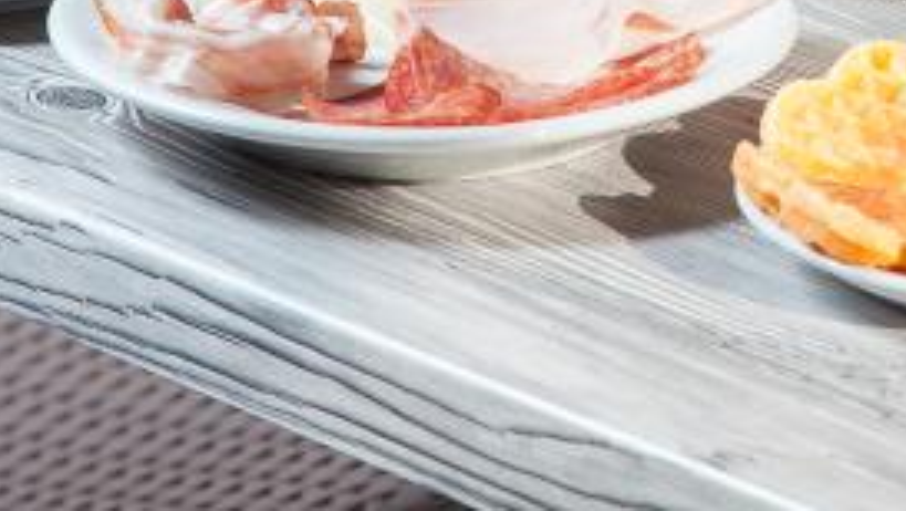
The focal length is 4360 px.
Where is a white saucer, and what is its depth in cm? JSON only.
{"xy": [406, 144], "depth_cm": 104.1}
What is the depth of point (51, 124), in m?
1.113
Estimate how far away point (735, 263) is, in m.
1.033
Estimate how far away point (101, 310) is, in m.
1.055
